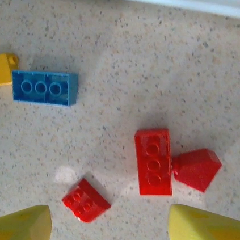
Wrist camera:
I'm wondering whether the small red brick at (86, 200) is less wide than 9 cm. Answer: Yes
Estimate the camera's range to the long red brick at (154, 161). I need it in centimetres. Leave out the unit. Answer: 21.3
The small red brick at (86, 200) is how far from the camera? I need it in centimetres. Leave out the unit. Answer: 24.7
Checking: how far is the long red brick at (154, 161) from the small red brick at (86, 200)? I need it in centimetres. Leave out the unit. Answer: 9.0
